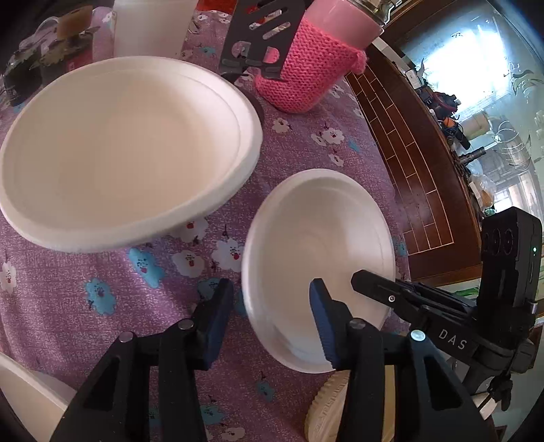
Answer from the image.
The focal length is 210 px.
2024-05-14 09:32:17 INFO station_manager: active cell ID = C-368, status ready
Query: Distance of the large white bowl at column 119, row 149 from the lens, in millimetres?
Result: 109 mm
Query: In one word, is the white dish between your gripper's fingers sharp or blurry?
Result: Sharp
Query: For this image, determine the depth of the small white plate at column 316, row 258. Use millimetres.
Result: 152 mm
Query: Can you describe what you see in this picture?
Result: I see my black gripper at a white oval dish on a purple floral tablecloth, with other white dishes, a pink knitted item and a second black device around it.
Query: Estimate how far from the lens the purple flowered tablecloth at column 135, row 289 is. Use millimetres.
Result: 103 mm
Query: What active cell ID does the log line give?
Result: The active cell ID is C-368.
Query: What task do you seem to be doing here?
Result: I seem to be picking up or placing a white oval dish on the table.
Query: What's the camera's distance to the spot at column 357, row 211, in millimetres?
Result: 151 mm
